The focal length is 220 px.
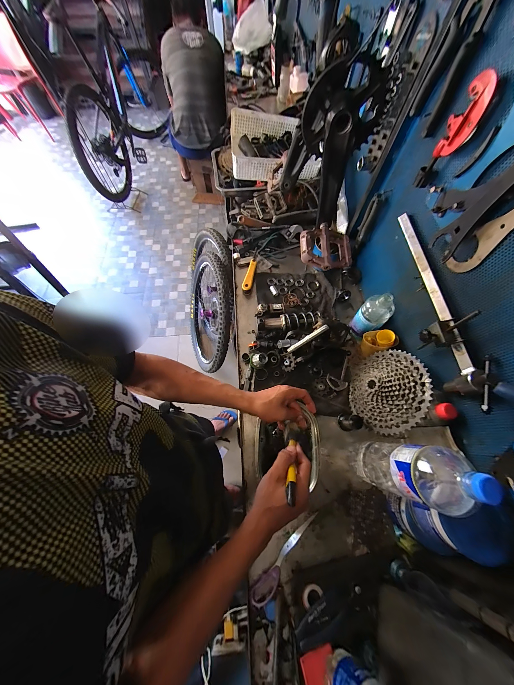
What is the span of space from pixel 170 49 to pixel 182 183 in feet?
3.233

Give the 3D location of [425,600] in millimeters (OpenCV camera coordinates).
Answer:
(289, 441, 374)

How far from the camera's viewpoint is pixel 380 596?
0.395 m

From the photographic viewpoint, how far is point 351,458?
0.547 m

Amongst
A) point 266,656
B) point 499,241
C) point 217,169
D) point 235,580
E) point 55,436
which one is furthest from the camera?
point 217,169

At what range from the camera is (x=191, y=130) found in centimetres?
153.0

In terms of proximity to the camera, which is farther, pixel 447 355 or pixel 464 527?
pixel 447 355

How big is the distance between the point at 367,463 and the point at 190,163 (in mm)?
2375

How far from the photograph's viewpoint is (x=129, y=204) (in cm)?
205.5

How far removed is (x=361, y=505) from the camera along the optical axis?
49.9cm

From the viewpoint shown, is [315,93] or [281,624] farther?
[281,624]

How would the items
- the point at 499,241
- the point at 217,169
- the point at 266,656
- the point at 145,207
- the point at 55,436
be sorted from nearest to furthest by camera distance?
the point at 55,436, the point at 499,241, the point at 266,656, the point at 217,169, the point at 145,207

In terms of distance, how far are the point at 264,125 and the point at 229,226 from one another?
41.5cm

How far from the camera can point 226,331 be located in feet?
3.352

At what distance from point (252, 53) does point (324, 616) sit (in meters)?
2.426

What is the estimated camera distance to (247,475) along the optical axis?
1.694 feet

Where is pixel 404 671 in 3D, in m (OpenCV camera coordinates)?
(0.226, 0.504, 0.335)

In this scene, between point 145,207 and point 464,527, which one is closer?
point 464,527

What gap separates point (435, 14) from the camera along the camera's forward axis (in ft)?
1.309

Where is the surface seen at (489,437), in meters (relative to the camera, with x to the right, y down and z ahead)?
(0.400, 0.164, 0.376)

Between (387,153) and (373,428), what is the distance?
68.3cm

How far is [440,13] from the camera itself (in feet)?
1.277

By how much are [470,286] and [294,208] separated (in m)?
0.614
